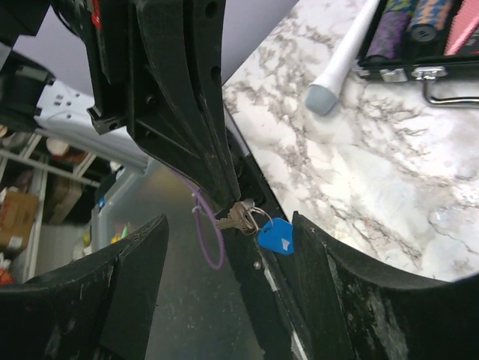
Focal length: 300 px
Operator: What distance lies between the small silver key seen at 233,217 and the tips of the gripper?
Robot: 42 millimetres.
